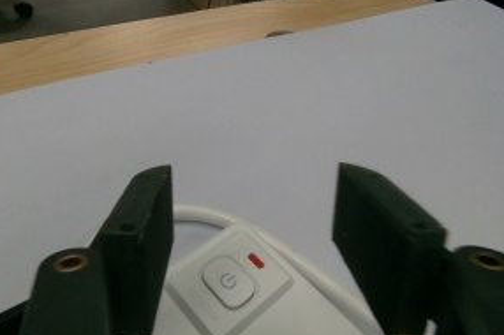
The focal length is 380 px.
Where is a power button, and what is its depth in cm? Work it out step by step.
Pixel: (226, 279)
Edges: (209, 263), (246, 300)
Span in the image = sqrt((246 - 209)^2 + (300 - 263)^2) = 52 px
True span ≈ 1.8 cm
Distance = focal length * true span / span in the image = 380 * 1.8 / 52 = 13.2 cm
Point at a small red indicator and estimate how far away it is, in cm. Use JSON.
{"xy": [254, 260], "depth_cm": 14.1}
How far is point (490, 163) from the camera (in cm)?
23.5
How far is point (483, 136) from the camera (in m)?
0.252
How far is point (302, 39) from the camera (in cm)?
31.0
